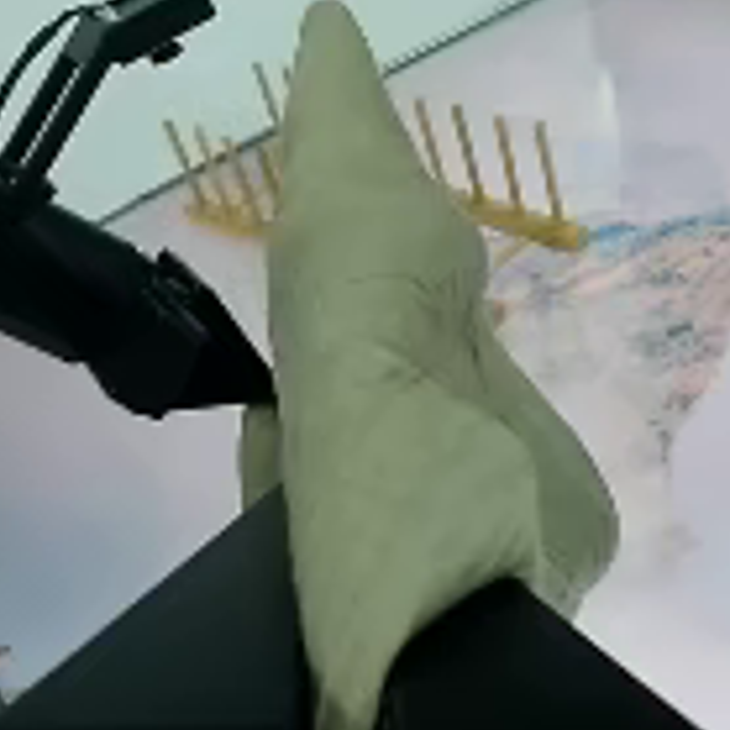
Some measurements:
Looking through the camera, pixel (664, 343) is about 79 cm away.
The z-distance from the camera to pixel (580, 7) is 121 cm.
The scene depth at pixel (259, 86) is 114 cm.
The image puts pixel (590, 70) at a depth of 110 cm.
